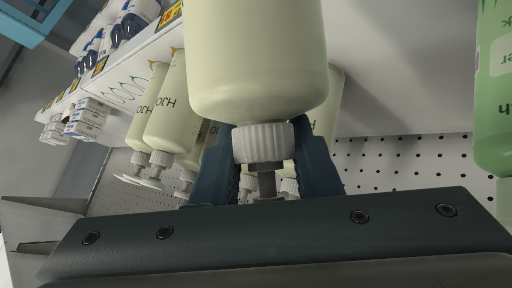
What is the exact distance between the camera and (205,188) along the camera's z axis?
0.11 meters

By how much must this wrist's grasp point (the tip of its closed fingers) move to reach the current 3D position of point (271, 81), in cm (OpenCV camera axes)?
(0.0, -1.5, -6.4)

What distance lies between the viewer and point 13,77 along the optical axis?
7.080 ft

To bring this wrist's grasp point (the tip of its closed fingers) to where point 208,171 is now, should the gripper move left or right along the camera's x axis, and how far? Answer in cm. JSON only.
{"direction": "left", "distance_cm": 2.6}

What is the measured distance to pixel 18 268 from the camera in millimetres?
486

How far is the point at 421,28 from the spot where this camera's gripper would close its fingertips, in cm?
19.0

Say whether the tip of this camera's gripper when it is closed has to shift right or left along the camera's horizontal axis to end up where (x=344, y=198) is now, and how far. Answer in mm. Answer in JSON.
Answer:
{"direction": "right", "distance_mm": 19}

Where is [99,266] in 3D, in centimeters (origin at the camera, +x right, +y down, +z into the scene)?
(-3.8, 2.9, 6.6)

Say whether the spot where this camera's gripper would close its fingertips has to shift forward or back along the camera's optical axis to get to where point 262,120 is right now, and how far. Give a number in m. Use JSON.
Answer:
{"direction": "back", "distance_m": 0.044}

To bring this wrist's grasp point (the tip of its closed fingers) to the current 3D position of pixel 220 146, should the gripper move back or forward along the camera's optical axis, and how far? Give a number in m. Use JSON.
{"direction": "back", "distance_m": 0.031}

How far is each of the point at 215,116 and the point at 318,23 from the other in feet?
0.19

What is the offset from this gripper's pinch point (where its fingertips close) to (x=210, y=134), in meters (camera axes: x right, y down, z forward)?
(-0.074, -0.007, 0.252)

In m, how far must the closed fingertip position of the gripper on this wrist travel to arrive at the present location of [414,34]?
0.19

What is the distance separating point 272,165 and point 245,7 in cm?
6.5

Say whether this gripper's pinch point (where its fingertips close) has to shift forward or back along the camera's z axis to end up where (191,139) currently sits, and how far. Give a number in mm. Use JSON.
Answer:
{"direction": "forward", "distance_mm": 195}

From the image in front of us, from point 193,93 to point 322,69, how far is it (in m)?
0.05

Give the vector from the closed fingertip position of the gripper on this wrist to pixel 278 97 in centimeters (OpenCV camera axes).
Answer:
(0.3, -1.0, -5.9)

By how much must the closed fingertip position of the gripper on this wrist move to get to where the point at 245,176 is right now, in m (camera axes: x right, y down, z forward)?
(-0.019, 0.050, 0.190)

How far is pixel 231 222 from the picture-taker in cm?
7.3

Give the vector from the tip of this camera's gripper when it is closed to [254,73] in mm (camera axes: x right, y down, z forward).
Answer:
(-6, -18, -64)
